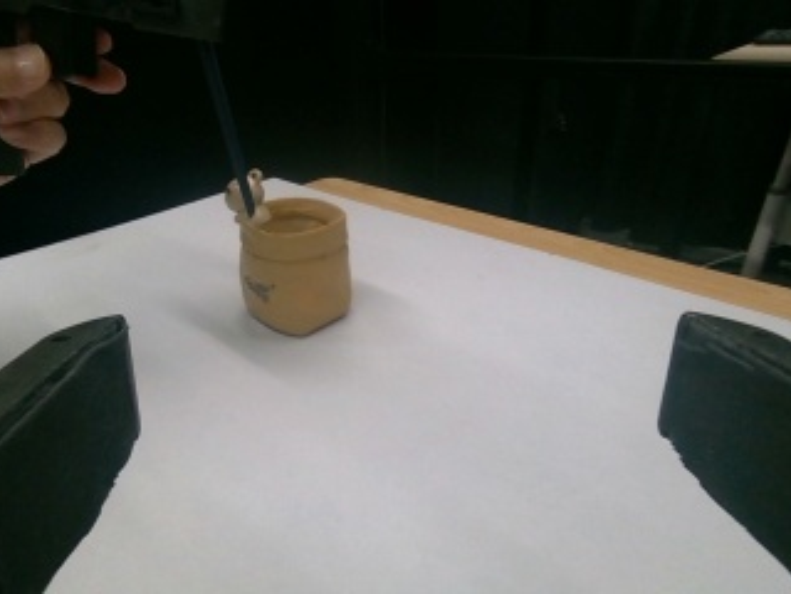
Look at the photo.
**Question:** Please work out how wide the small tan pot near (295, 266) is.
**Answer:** 7.4 centimeters

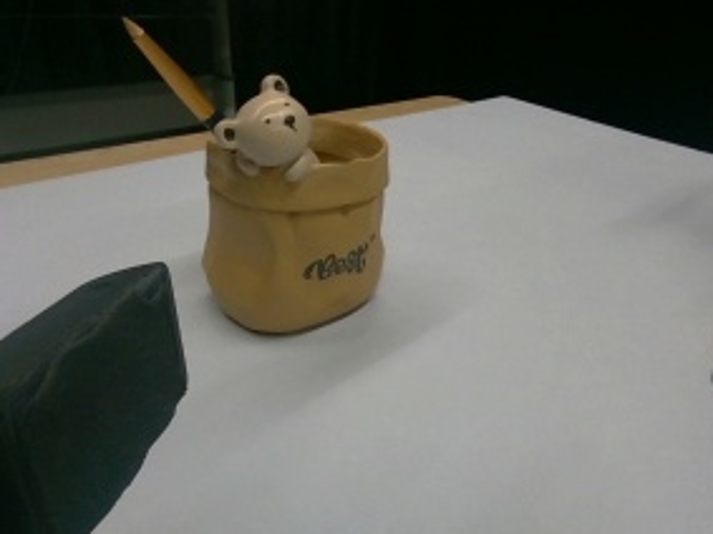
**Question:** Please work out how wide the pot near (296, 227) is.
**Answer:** 7.3 centimeters

